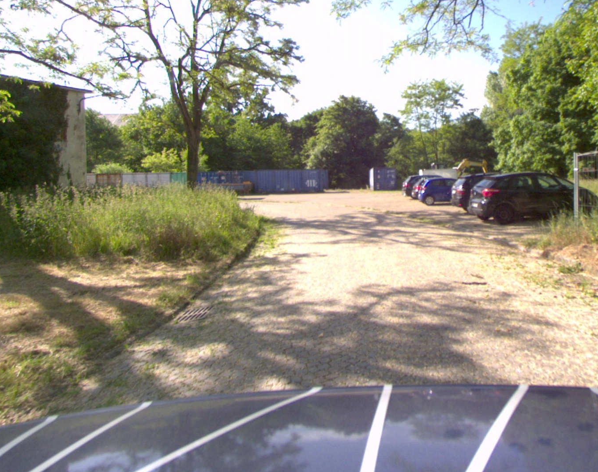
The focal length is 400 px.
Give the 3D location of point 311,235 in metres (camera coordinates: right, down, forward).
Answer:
(0.53, -0.03, 12.66)

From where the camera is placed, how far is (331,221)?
16.3 m

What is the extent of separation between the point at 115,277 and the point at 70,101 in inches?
562

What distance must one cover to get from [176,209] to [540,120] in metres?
30.1

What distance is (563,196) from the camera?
1130 cm

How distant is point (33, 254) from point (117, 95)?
16.5 ft

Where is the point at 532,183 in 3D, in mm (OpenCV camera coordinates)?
(7465, -1608, 11433)

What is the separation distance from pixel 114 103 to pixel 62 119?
7.80 metres

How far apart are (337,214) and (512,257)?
38.5 ft

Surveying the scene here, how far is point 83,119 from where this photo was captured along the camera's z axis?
20192 mm

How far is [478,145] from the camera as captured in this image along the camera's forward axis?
1912 inches

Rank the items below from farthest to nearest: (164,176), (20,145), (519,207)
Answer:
(164,176) > (20,145) > (519,207)

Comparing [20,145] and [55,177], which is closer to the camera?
[20,145]

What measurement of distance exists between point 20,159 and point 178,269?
38.7ft

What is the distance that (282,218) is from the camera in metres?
18.5

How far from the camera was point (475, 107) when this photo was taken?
168 ft

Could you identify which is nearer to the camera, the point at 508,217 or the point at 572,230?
the point at 572,230

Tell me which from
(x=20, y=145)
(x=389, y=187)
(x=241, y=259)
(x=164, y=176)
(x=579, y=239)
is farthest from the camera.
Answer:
(x=164, y=176)

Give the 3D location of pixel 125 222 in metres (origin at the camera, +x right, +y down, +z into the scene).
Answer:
(-3.51, -0.36, 9.66)

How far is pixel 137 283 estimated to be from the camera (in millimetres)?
7847

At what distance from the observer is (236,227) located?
12.7 metres

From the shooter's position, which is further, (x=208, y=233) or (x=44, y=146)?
(x=44, y=146)

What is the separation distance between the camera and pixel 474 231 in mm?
11288
